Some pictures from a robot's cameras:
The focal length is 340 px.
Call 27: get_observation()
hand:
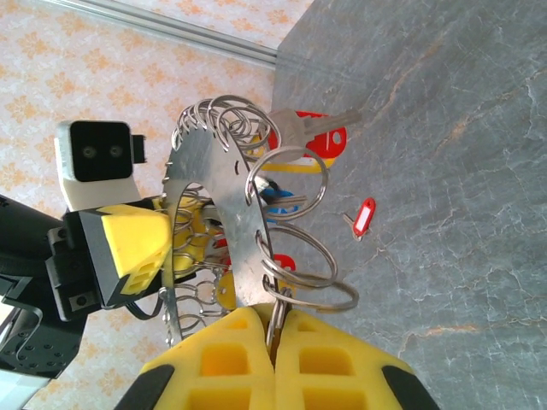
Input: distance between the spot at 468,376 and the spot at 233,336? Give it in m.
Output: 0.27 m
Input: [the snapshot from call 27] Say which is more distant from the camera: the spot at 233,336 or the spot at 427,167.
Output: the spot at 427,167
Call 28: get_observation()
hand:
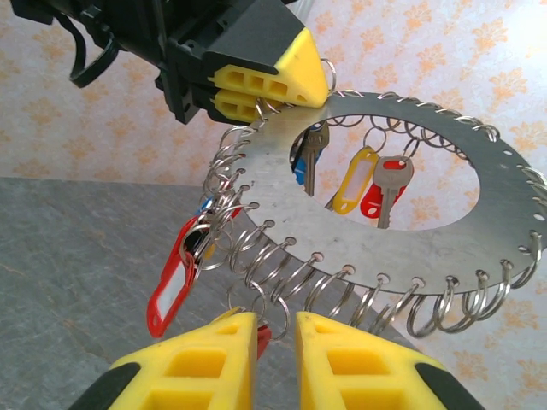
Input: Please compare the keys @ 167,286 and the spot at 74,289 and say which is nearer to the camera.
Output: the keys @ 167,286
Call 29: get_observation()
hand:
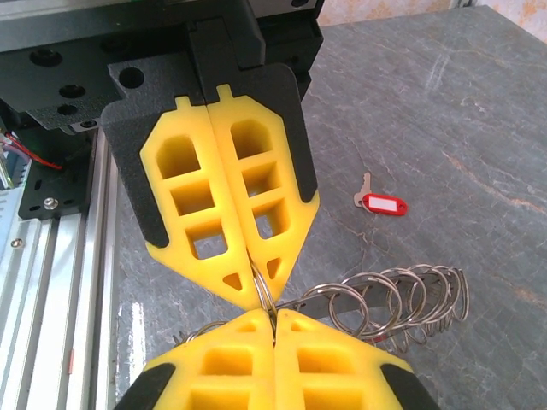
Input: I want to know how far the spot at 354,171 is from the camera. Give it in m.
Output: 0.39 m
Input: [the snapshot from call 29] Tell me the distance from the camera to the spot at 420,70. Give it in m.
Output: 0.53 m
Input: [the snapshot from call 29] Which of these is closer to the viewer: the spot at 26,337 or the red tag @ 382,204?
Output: the spot at 26,337
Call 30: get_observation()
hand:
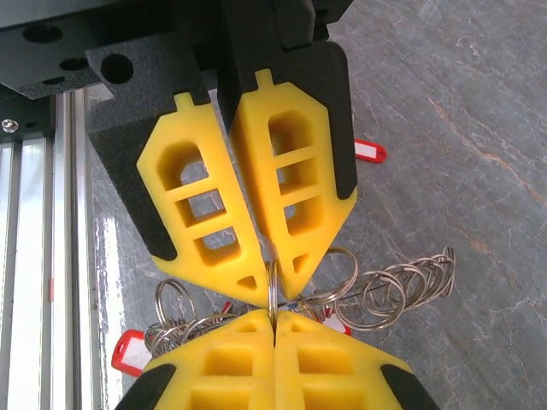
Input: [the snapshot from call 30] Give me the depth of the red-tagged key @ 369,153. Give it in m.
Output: 0.36 m
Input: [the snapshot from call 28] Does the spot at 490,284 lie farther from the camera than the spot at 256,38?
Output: no
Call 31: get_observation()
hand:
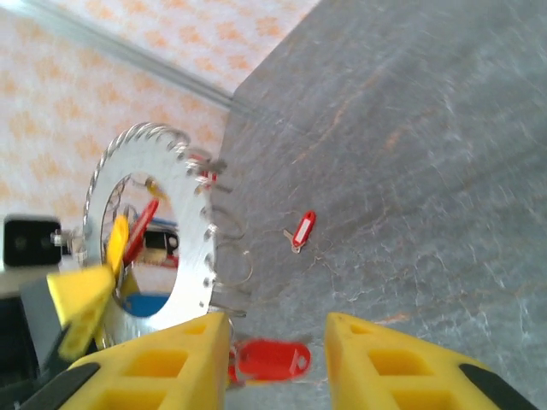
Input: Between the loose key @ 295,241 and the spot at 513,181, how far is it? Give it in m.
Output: 0.25 m
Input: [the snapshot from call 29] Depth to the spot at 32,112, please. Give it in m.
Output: 0.10 m
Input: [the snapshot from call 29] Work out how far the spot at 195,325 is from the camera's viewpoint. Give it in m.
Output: 0.29 m
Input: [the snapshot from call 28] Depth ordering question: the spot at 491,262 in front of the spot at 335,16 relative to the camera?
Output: yes
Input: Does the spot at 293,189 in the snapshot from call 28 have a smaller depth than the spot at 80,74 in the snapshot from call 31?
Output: yes
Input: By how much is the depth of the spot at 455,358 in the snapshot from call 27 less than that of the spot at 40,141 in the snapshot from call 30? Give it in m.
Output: 0.06 m
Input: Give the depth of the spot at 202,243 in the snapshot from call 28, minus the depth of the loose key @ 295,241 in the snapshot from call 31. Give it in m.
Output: -0.27 m
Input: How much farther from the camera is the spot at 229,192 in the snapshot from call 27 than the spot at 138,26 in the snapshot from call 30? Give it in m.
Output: 0.03 m
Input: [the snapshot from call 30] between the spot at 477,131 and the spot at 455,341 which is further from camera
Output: the spot at 477,131
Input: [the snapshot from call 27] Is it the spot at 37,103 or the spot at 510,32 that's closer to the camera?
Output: the spot at 510,32
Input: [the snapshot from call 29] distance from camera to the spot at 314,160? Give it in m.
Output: 0.41 m
